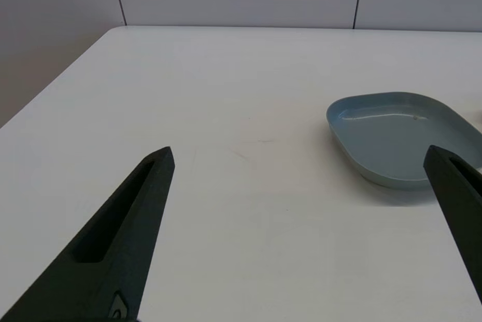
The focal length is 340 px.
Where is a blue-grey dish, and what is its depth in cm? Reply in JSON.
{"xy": [387, 125], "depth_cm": 35.0}
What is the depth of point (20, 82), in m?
0.659
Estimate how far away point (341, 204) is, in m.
0.270
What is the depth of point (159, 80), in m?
0.433
